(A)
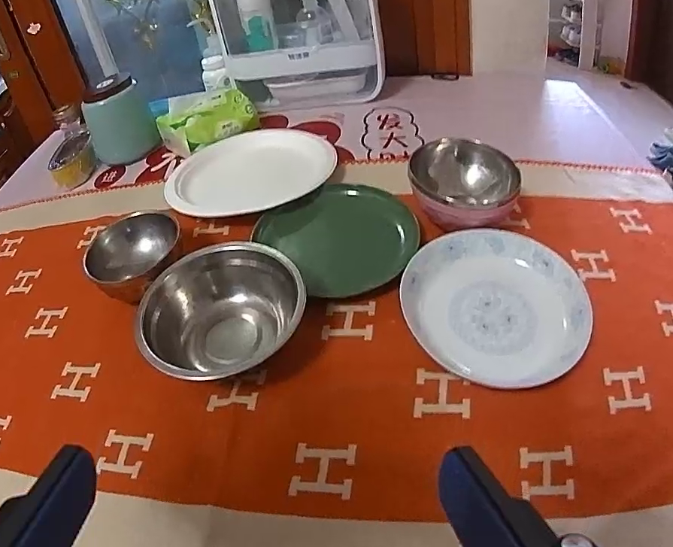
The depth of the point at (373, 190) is 20.7 inches.
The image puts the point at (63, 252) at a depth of 21.5 inches.
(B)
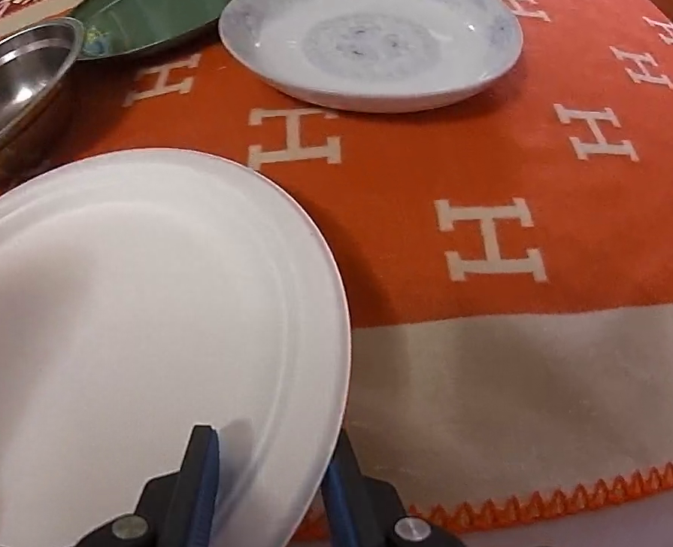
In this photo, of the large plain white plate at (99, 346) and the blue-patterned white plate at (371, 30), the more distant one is the blue-patterned white plate.
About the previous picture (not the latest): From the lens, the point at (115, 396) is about 15.0 inches away.
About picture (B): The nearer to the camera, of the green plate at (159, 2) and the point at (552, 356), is the point at (552, 356).
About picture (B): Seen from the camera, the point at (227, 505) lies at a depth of 3.8 inches.
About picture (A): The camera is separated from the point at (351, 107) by 29.0 inches.
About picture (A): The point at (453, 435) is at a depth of 13.1 inches.
